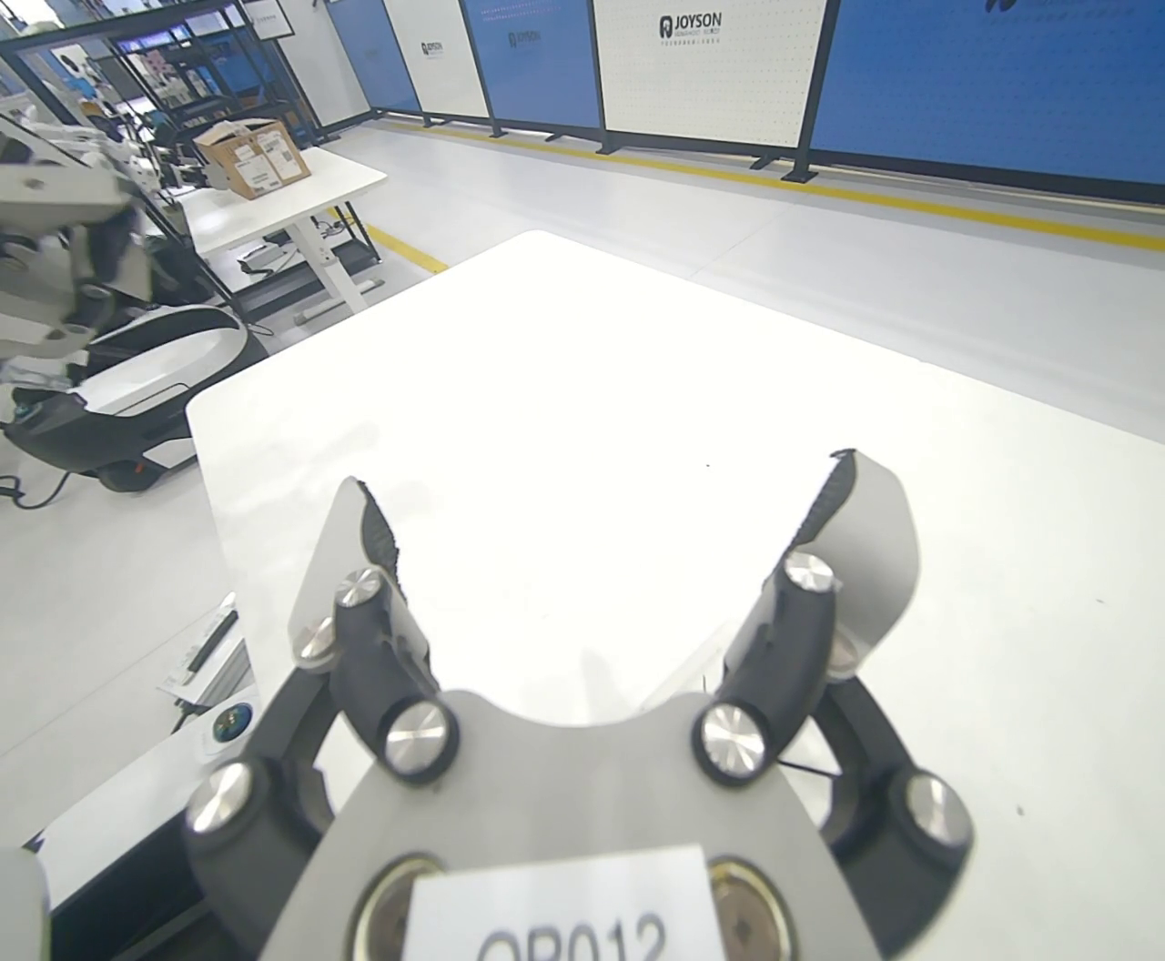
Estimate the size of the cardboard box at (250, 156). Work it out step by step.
Actual size: about 24.0 cm
Edges: (224, 171), (289, 135)
Apparent size = sqrt((289 - 224)^2 + (171 - 135)^2) = 74 px
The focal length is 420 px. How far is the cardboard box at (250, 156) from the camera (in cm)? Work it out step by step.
Depth = focal length * actual size / apparent size = 420 * 24.0 / 74 = 136.2 cm
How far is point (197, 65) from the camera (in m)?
3.05
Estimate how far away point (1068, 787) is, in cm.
19.9
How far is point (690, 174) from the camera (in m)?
2.33
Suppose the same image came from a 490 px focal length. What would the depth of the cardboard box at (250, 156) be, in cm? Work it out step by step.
Depth = focal length * actual size / apparent size = 490 * 24.0 / 74 = 158.9 cm
